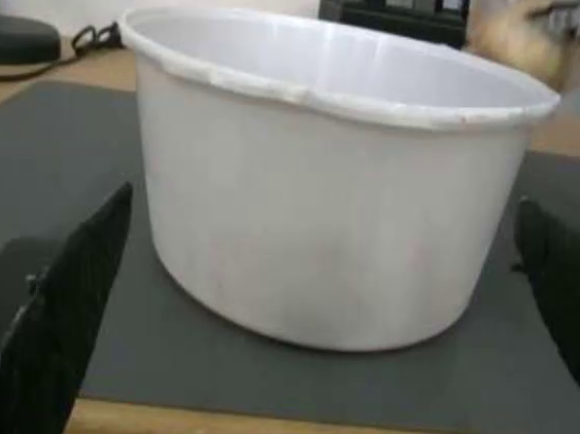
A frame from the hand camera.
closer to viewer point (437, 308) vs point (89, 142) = point (437, 308)
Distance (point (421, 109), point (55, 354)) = 14.3 cm
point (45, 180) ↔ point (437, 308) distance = 25.7 cm
